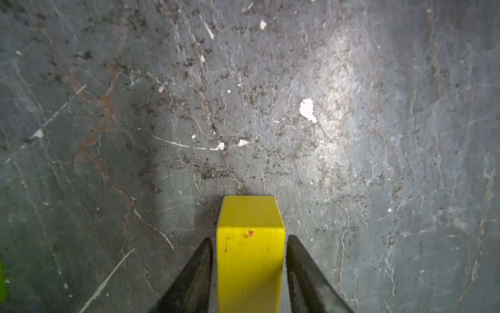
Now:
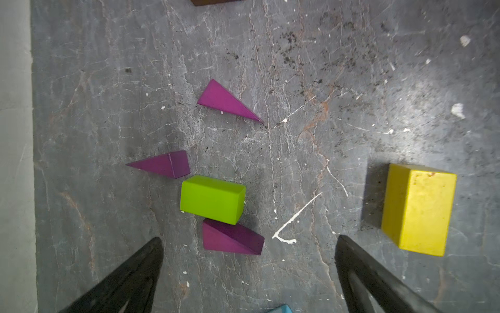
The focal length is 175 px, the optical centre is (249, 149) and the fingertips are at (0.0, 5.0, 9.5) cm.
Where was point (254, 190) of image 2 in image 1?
[17, 260]
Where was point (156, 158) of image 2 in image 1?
out of view
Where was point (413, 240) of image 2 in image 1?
out of view
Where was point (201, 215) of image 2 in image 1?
out of view
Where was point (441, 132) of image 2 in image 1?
[288, 144]
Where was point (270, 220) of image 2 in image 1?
[61, 301]
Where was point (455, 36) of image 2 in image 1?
out of view
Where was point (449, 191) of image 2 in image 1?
[276, 256]
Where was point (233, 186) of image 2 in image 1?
out of view
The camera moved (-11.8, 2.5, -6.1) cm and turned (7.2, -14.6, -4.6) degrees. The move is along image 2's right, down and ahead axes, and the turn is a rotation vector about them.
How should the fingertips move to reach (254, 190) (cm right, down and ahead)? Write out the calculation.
In image 1: (17, 260)
Lens distortion: small
Corrected for the turn = (17, 260) rotated by (-7.2, 14.6, 4.6) degrees = (93, 246)
Shift in x = 93 − 254 = -161 px
Pixels from centre = 93 − 249 = -156 px
Depth = (focal length × move right − pixels from centre × move ahead) ÷ shift = (175 × (-11.8) − (-156) × (-6.1)) ÷ (-161) = (-2065 − 951.6) ÷ (-161) = -3016.6 ÷ (-161) = 18.7 cm
Right of the camera ≈ 0.5 cm
Down from the camera ≈ 4.1 cm
From the fingertips = (right, down, depth) − fingertips = (0.5, 4.1, 18.7) − (0.0, 5.0, 9.5) = (0.5, -0.9, 9.2) cm
If I closed now, would that point be between the fingertips? no
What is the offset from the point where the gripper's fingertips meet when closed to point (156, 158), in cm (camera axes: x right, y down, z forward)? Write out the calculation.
In image 1: out of view, so can't triangulate
Depth ≈ 17.8 cm
Right of the camera = (x − centre x) × depth ÷ focal length = (156 − 249) × 17.8 ÷ 175 = -9.5 cm
Down from the camera = (y − centre y) × depth ÷ focal length = (158 − 149) × 17.8 ÷ 175 = 0.9 cm
From the fingertips = (right, down, depth) − fingertips = (-9.5, 0.9, 17.8) − (0.0, 5.0, 9.5) = (-9.5, -4.1, 8.3) cm
If I closed now, would that point be between the fingertips? no
